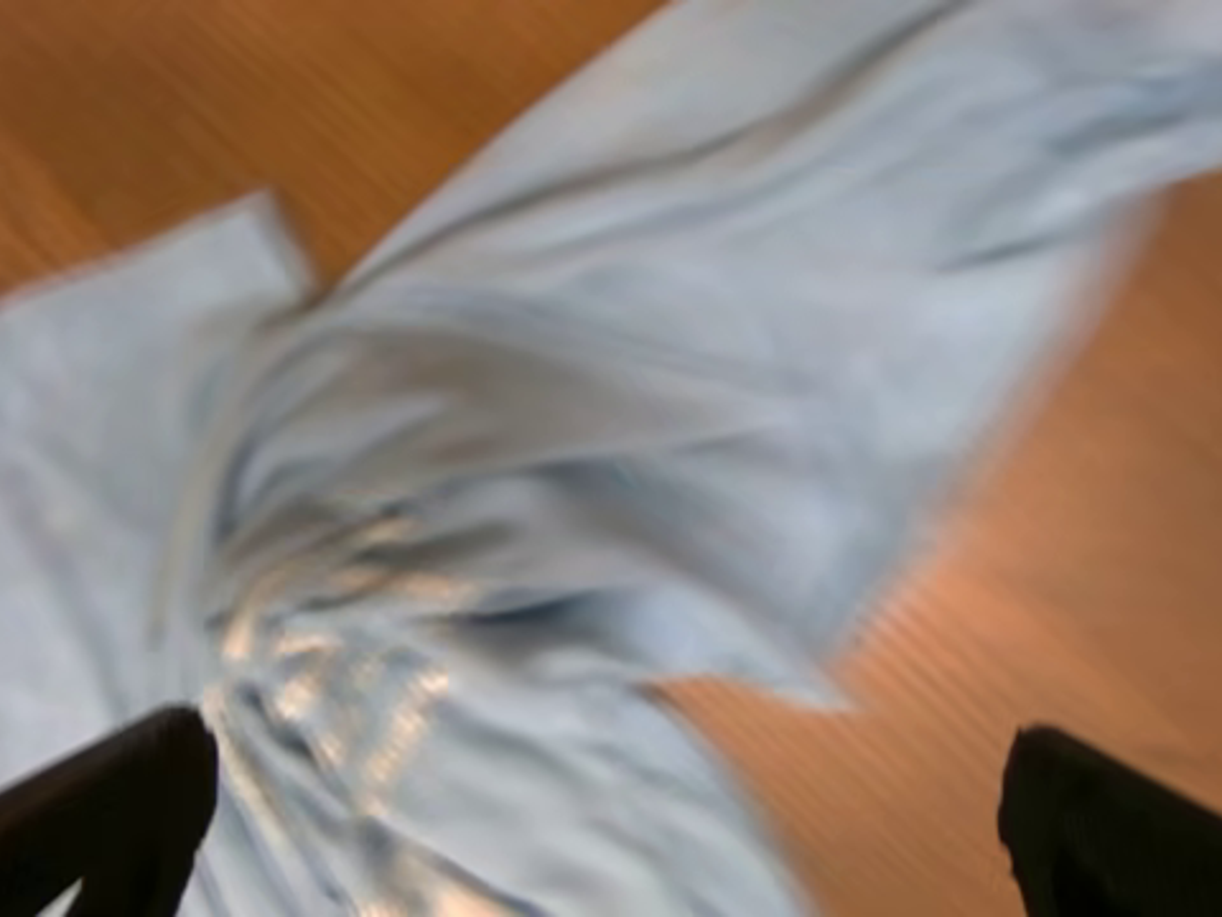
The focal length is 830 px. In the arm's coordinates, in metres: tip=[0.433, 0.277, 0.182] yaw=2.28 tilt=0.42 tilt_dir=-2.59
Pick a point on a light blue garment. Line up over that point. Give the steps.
Light blue garment: pixel (579, 459)
Going straight down, the gripper lands at: (570, 543)
Error right in the picture: about 0.003 m
Error up in the picture: about 0.026 m
Picture right, in the arm's axes = (cos(yaw), sin(yaw)) = (cos(2.28), sin(2.28)) = (-0.651, 0.759)
Picture up, in the arm's axes = (-sin(yaw), cos(yaw)) = (-0.759, -0.651)
Move = error right * picture right + error up * picture up = 0.003 * (-0.651, 0.759) + 0.026 * (-0.759, -0.651) = (-0.022, -0.015) m
Goal = tip + move = (0.433, 0.277) + (-0.022, -0.015) = (0.411, 0.262) m
Distance to move = sqrt((-0.022)^2 + (-0.015)^2) = 0.027 m
Lined up already (within 0.02 m)? 0.027 >= 0.02, so no
